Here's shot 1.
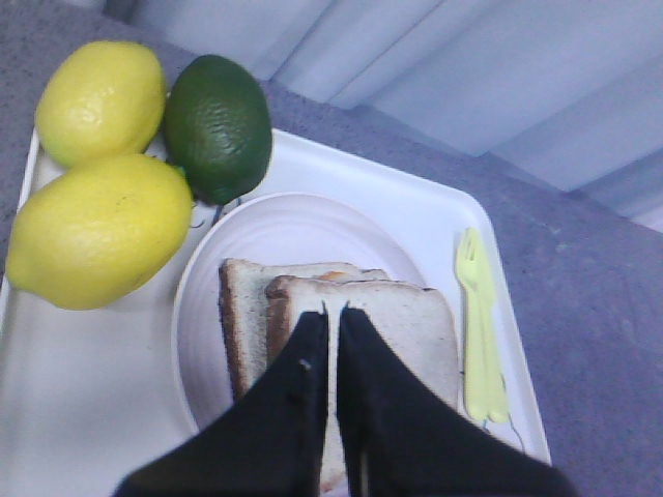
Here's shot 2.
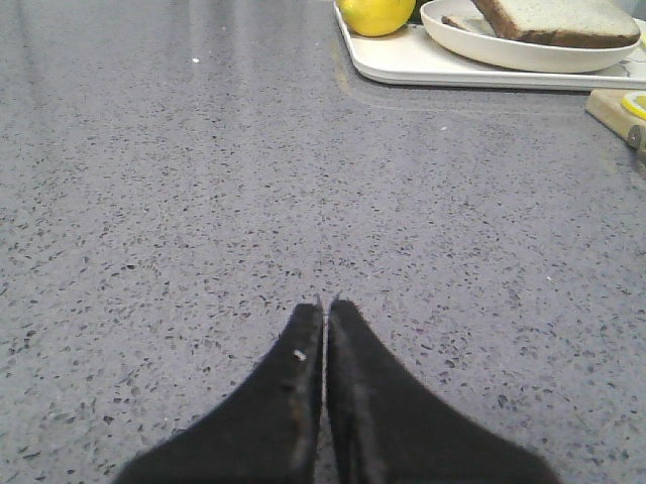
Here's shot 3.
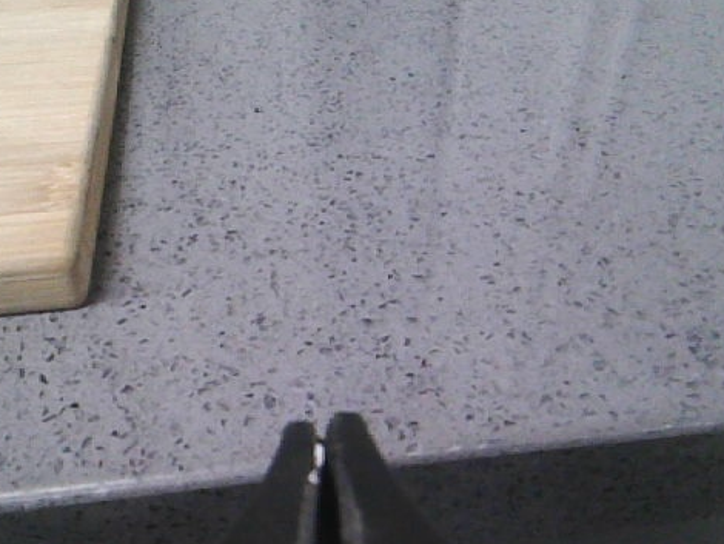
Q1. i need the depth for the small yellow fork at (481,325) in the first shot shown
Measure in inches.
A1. 17.1 in

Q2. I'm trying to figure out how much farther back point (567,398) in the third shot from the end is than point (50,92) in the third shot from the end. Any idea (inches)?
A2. 8.8 in

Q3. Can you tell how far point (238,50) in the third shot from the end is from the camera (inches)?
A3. 14.5 in

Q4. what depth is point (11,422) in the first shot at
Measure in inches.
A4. 8.8 in

